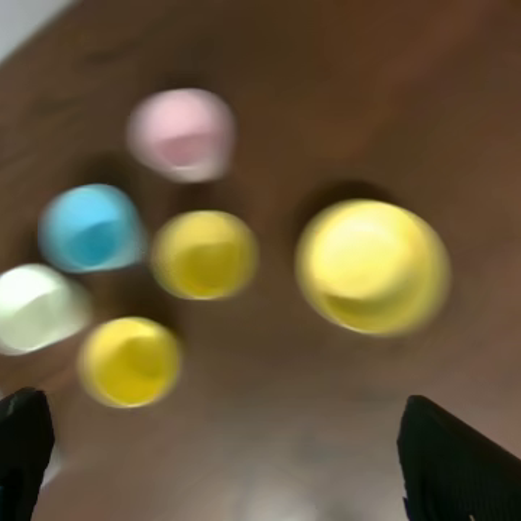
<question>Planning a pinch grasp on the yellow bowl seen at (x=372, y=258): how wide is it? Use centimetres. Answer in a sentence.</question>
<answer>Width-wise, the yellow bowl seen at (x=372, y=258) comes in at 14.6 centimetres.</answer>
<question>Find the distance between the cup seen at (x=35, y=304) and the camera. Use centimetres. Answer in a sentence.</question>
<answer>Measured from the camera, the cup seen at (x=35, y=304) is 45.9 centimetres away.</answer>
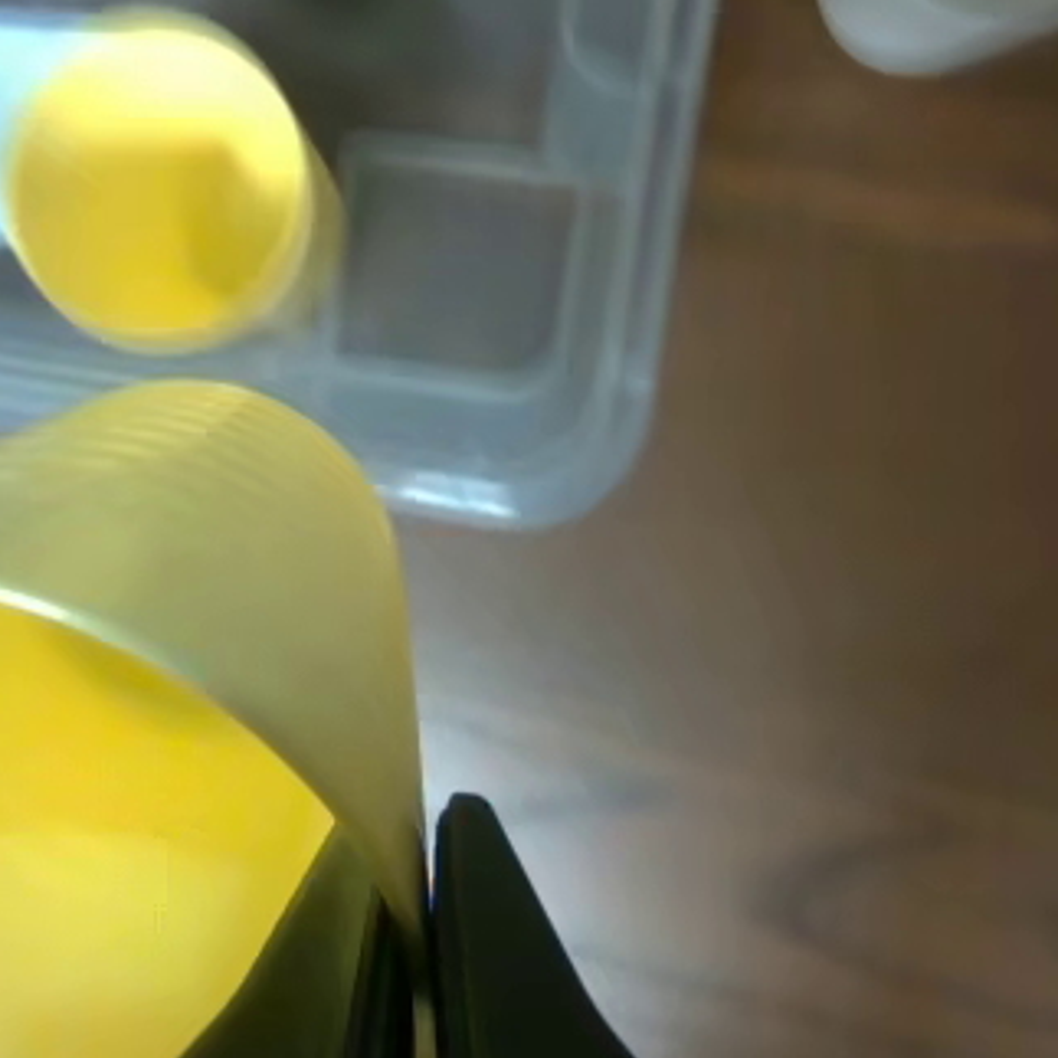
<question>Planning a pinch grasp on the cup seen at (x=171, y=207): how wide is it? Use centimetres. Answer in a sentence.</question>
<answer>Width-wise, the cup seen at (x=171, y=207) comes in at 7.2 centimetres.</answer>
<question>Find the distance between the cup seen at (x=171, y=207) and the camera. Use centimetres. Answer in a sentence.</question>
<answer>Measured from the camera, the cup seen at (x=171, y=207) is 26.3 centimetres away.</answer>
